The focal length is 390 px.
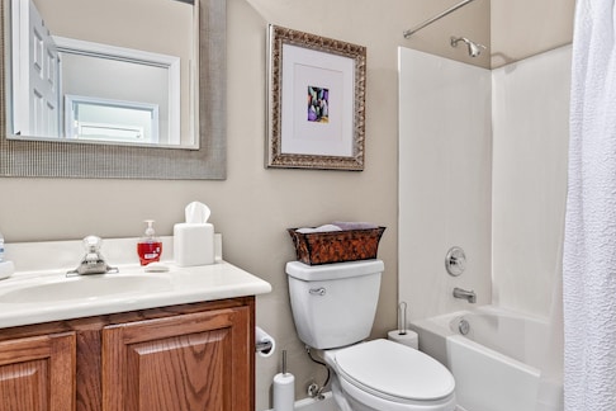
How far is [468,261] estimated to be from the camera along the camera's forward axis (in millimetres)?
2262

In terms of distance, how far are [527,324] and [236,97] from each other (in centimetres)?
192

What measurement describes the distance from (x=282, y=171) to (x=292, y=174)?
0.05 metres

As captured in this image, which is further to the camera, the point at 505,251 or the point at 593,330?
the point at 505,251

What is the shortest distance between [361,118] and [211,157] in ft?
2.51

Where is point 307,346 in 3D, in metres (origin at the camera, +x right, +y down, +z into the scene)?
(0.00, 0.65, 1.78)

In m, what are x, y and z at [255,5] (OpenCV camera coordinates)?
(-0.22, -0.84, 1.66)

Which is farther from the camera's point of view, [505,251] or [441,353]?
[505,251]

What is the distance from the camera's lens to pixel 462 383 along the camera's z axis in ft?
5.85

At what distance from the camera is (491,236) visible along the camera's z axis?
2.37 metres

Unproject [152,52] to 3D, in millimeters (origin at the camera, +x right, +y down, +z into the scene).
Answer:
(-579, -571, 1488)

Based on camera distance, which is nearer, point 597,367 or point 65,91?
point 597,367

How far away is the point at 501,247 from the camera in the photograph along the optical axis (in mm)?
2317

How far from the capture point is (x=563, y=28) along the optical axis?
1997 millimetres

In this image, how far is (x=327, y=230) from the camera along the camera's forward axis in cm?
169

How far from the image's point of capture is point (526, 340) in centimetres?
207

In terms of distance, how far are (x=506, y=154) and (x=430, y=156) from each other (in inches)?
21.3

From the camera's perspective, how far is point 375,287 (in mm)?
1722

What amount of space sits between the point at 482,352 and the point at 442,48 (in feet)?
5.30

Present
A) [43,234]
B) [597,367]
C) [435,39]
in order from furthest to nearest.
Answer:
[435,39], [43,234], [597,367]

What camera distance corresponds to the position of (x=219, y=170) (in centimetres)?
158

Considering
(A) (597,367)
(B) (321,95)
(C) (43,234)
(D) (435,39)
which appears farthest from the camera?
(D) (435,39)

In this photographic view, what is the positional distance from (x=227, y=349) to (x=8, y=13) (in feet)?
4.06
